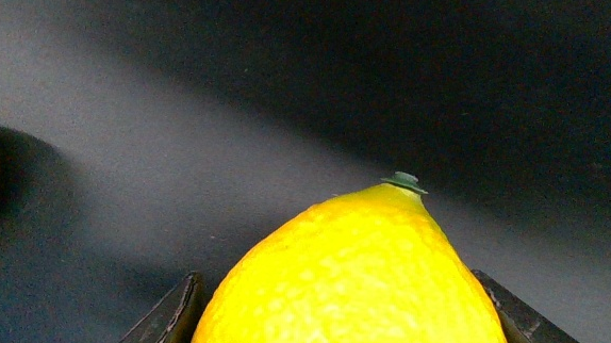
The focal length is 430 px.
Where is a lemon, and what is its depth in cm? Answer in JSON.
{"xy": [349, 337], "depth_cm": 6.5}
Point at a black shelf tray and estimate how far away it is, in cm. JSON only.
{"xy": [223, 92], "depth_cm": 18.5}
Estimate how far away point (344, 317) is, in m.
0.066
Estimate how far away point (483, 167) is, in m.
0.182
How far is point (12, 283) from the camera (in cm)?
16.7
